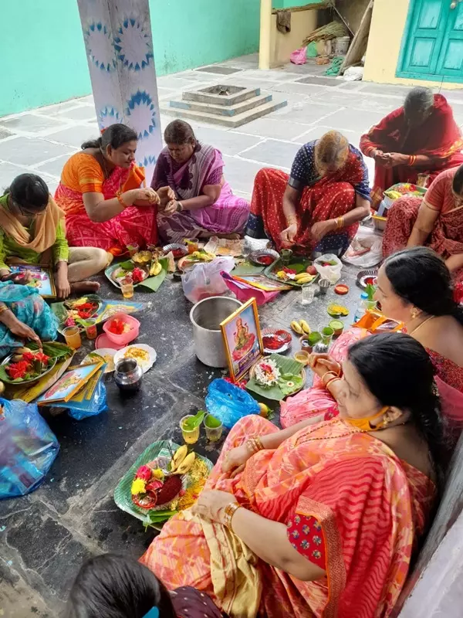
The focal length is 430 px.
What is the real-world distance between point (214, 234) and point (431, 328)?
9.61 ft

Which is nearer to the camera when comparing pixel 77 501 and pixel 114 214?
pixel 77 501

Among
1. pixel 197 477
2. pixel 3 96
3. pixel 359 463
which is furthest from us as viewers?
pixel 3 96

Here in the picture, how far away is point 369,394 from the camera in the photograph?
1.35 m

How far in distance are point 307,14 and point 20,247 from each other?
563 inches

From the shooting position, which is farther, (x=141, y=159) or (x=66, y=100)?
(x=66, y=100)

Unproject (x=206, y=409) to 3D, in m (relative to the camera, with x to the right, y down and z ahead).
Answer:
(-0.16, 0.63, 2.70)

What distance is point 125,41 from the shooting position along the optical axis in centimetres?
432

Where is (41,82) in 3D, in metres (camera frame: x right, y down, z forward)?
(-4.22, -5.02, 9.57)

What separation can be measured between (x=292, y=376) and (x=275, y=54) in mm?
13235

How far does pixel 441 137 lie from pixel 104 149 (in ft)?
11.0

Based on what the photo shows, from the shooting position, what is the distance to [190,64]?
13.1 meters

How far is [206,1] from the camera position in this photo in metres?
12.6

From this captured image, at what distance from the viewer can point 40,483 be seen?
7.57 feet

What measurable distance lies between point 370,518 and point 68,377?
2.04m

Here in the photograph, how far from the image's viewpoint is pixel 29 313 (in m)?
3.00

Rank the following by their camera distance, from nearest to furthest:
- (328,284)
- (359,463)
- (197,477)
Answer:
(359,463), (197,477), (328,284)

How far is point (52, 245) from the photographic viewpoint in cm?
360

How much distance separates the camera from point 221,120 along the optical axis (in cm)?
837

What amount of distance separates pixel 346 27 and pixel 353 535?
16.2 meters

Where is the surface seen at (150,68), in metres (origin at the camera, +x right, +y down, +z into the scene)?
(-0.86, -2.55, 4.59)

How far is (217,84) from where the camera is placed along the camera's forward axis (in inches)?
405

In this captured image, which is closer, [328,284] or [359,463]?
[359,463]
